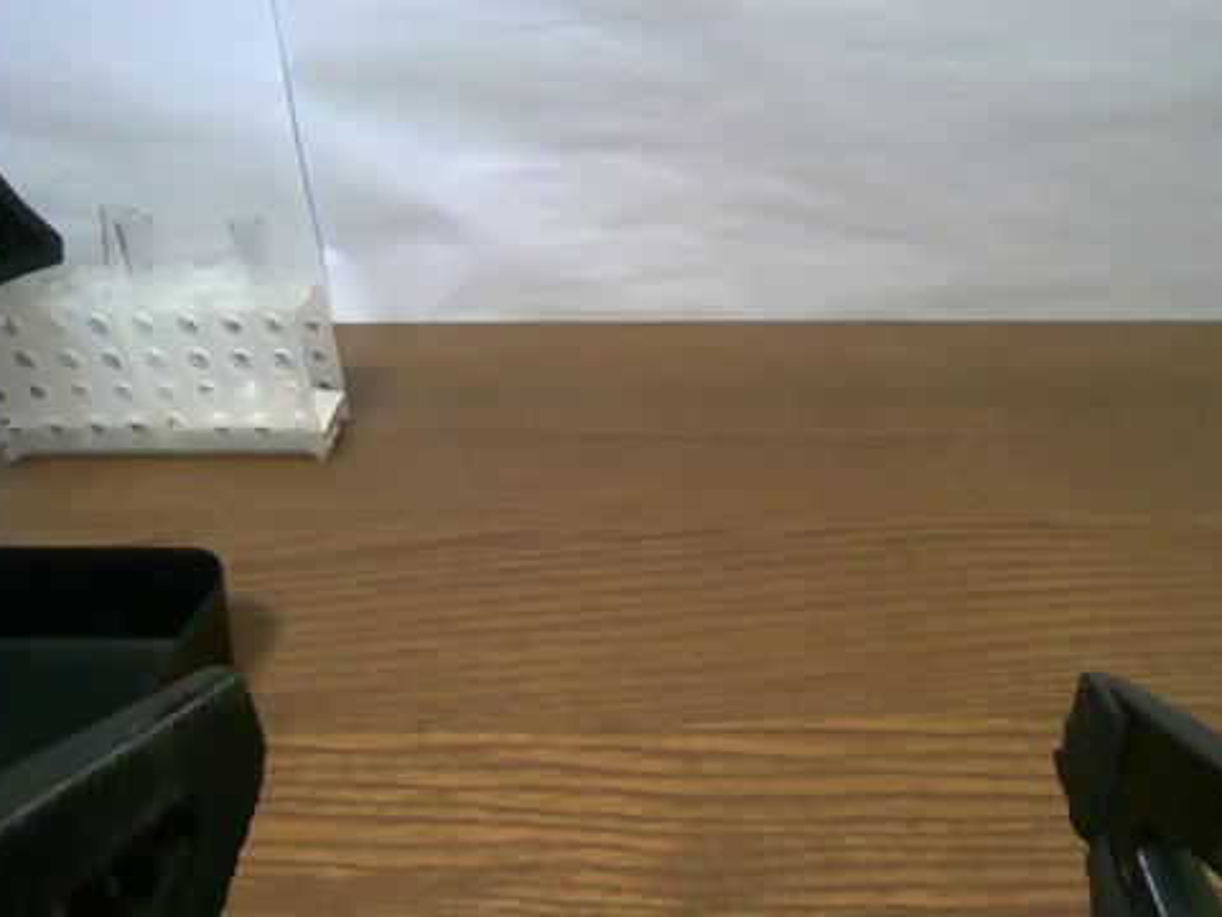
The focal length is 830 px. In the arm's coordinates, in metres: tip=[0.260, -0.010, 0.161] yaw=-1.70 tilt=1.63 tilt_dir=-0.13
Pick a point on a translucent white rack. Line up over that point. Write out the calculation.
Translucent white rack: pixel (171, 357)
Where the gripper would land: below the picture
Offset right in the picture ≈ -0.270 m
Offset up in the picture ≈ 0.303 m
Picture right, in the arm's axes = (cos(yaw), sin(yaw)) = (cos(-1.70), sin(-1.70)) = (-0.129, -0.992)
Picture up, in the arm's axes = (-sin(yaw), cos(yaw)) = (0.992, -0.129)
Move = offset right × picture right + offset up × picture up = -0.270 × (-0.129, -0.992) + 0.303 × (0.992, -0.129) = (0.335, 0.229) m
New position = tip + move = (0.260, -0.010) + (0.335, 0.229) = (0.595, 0.219) m
Length of the move = √(0.335² + 0.229²) = 0.406 m
Lined up before the move (within 0.02 m)? 0.406 ≥ 0.02, so no
